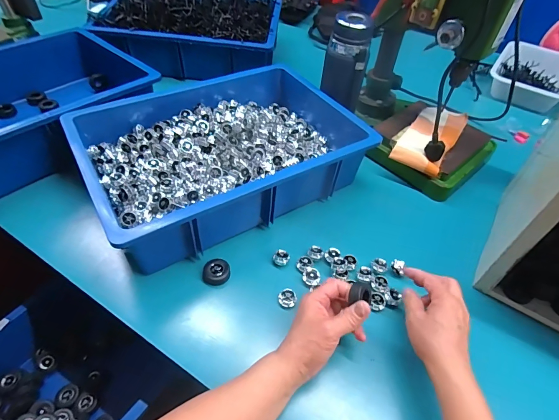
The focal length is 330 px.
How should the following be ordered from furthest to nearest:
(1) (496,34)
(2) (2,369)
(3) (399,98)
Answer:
(3) (399,98) > (2) (2,369) > (1) (496,34)

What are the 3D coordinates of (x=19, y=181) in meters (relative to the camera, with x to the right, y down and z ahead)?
(-0.448, -0.049, 0.574)

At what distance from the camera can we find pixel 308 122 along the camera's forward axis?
2.343 feet

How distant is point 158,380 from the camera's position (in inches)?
22.70

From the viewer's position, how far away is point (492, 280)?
481 mm

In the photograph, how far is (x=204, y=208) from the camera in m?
0.435

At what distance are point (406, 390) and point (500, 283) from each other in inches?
8.71

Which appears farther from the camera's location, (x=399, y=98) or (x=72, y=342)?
(x=399, y=98)

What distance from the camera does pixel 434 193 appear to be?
0.641 m

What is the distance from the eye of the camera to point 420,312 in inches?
15.54

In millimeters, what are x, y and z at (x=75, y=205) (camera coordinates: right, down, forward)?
(-354, -8, 578)

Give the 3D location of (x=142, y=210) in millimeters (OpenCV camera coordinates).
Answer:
(-211, 0, 511)

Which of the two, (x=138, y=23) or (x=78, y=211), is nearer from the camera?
(x=78, y=211)

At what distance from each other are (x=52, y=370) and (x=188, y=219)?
46.1cm

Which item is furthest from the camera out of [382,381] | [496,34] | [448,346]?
[496,34]

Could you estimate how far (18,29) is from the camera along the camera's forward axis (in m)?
0.982

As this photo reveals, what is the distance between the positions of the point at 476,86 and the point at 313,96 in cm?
56.3

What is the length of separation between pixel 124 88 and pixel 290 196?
387 millimetres

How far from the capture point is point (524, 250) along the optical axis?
0.428 meters

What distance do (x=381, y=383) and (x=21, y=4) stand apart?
4.356 feet

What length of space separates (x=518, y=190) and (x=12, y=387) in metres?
0.992

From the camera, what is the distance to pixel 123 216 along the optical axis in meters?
0.492

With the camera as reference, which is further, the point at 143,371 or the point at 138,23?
the point at 138,23
